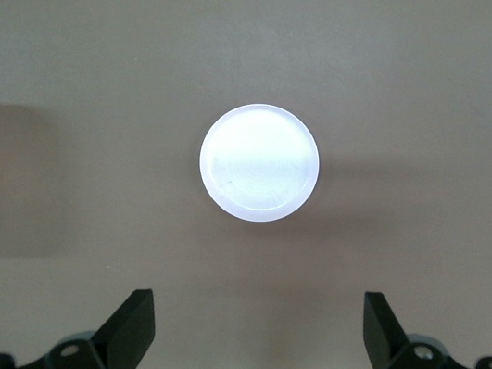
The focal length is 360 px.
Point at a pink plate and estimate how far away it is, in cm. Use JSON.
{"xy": [260, 162], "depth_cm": 57.0}
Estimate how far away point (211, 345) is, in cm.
63.0
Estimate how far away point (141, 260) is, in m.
0.608
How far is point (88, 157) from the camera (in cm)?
58.1
